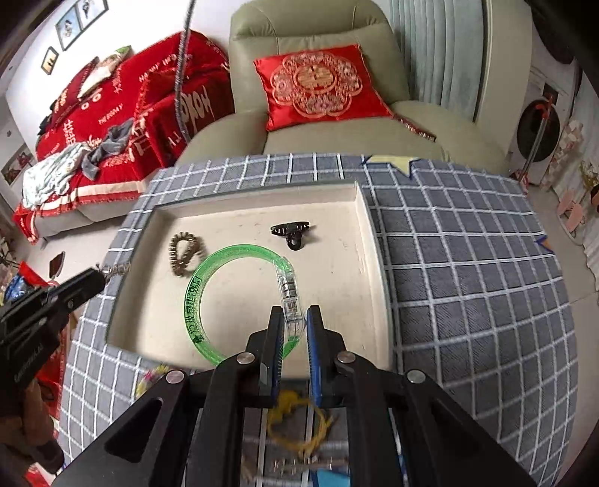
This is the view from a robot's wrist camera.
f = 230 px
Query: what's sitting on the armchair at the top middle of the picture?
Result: it's a red cushion with a pale round pattern on it.
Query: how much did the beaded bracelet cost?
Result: i can't tell the bracelet's price from a photo.
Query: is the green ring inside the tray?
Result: yes, the green ring is lying in the tray.
Query: how far away is the checked cloth at <468, 281> from the black clip at <289, 230>
(in cm) Round it.
Result: roughly 21 cm
